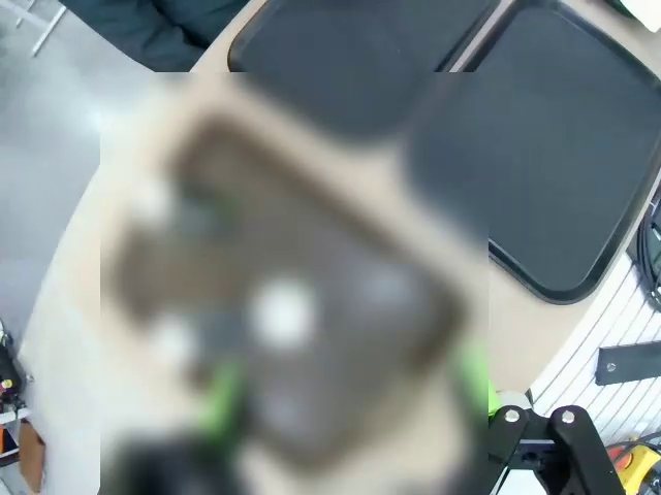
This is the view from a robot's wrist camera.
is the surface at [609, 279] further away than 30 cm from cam Yep.
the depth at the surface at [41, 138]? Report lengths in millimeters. 1445 mm.
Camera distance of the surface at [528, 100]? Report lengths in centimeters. 36.0 cm.
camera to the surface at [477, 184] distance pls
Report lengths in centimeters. 37.3 cm.
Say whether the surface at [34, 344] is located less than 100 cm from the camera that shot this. Yep.
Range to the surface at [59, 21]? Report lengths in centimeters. 146.1 cm.
